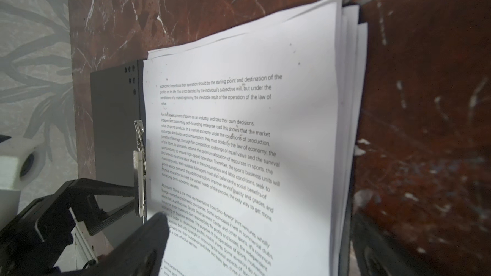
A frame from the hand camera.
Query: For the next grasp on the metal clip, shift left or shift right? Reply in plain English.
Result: Left, I think.
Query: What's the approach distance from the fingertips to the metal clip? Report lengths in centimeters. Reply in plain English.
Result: 11.8 cm or so.
